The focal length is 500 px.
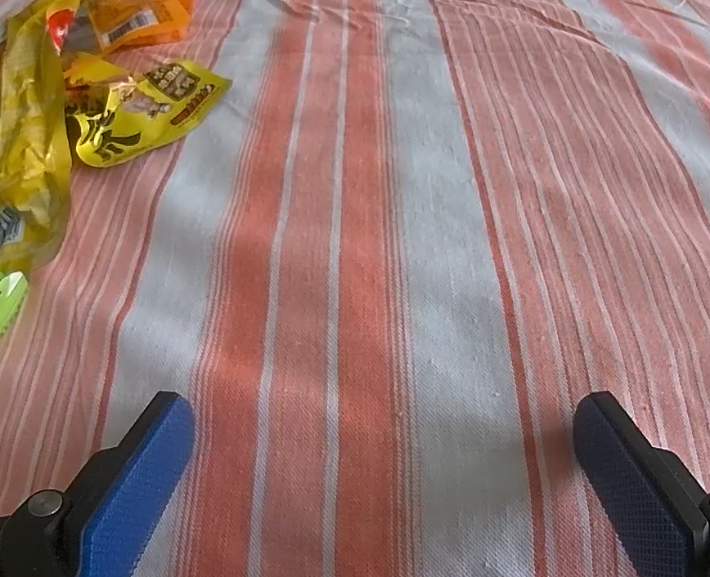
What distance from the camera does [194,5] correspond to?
1.002 feet

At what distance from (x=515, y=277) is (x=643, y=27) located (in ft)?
0.778

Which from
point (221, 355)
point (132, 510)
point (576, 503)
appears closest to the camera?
point (132, 510)

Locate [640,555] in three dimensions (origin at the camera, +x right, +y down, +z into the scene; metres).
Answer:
(0.055, 0.054, 0.078)

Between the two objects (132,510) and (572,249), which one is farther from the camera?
(572,249)

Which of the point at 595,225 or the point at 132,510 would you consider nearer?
the point at 132,510

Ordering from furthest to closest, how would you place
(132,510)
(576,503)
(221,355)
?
(221,355)
(576,503)
(132,510)

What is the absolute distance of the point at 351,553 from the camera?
0.408 ft

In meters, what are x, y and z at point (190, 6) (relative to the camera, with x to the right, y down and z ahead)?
(-0.113, -0.186, 0.287)

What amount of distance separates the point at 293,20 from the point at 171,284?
19.6cm

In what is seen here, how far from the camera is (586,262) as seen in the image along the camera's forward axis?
170mm

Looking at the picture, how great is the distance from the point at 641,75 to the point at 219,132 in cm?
22.9

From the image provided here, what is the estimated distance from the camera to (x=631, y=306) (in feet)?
0.517

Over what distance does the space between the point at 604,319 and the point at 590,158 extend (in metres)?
0.082

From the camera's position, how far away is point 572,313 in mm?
159

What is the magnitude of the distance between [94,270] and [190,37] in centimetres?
18.0

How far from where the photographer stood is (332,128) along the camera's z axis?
220 mm

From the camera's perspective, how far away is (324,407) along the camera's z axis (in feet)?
0.490

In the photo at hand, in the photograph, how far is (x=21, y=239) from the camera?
176 mm

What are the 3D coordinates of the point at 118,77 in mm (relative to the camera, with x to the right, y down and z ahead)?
(-116, -101, 211)

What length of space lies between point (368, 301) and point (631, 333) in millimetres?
91

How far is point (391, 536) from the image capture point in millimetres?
126

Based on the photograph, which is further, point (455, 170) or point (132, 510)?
point (455, 170)
